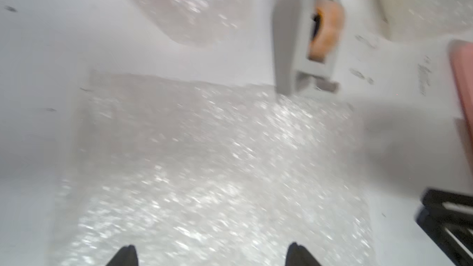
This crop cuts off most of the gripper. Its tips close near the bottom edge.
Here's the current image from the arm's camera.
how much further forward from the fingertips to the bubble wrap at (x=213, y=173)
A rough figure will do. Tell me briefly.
Approximately 113mm.

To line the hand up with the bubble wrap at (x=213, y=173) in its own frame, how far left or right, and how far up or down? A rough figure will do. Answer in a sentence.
Shift 2mm right and 49mm down.

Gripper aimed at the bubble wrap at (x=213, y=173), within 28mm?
No.

